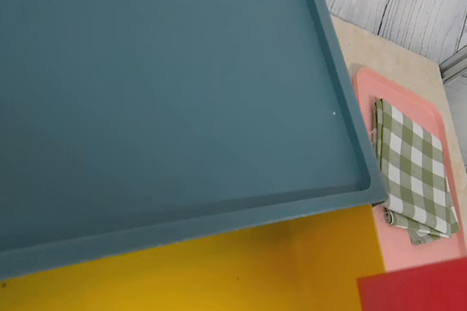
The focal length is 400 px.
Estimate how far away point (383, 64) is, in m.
0.654
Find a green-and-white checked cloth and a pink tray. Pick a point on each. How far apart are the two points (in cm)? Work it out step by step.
Green-and-white checked cloth: pixel (419, 207), depth ≈ 58.6 cm
Pink tray: pixel (375, 87), depth ≈ 61.6 cm
Gap across the image ≈ 18.1 cm
Depth gap = 61.6 - 58.6 = 3.0 cm
Distance = √(gap across the image² + depth gap²) = √(18.1² + 3.0²) = 18.3 cm
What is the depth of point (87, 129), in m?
0.118
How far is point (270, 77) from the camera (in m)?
0.172
